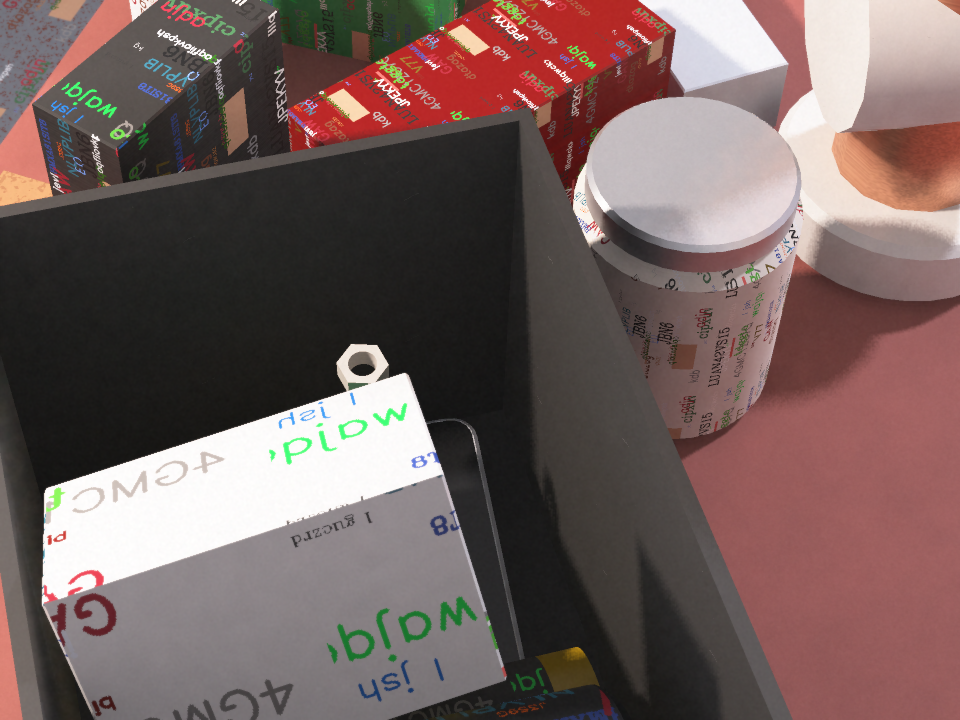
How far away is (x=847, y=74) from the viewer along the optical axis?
0.75m

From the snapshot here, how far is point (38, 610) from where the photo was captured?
1.897ft

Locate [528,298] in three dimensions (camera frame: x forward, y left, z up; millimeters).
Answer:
(691, -18, 23)

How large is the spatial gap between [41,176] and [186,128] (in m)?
0.23

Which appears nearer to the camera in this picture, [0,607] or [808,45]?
[0,607]

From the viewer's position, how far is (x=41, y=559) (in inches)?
25.62

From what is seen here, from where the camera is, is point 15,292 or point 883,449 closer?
point 15,292

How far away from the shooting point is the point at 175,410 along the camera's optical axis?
0.72m

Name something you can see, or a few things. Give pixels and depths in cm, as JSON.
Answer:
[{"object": "jar", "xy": [694, 249], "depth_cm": 68.3}]

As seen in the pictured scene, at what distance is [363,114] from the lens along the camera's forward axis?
0.77 m

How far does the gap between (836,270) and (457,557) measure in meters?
0.35

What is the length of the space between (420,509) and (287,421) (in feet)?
0.21

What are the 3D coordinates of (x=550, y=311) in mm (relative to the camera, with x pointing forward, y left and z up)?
(661, -25, 17)

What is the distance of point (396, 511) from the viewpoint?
20.16 inches

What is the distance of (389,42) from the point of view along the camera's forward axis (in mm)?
896

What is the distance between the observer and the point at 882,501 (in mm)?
759

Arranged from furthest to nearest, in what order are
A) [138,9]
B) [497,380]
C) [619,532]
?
[138,9] → [497,380] → [619,532]

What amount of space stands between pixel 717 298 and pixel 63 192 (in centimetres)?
24.1
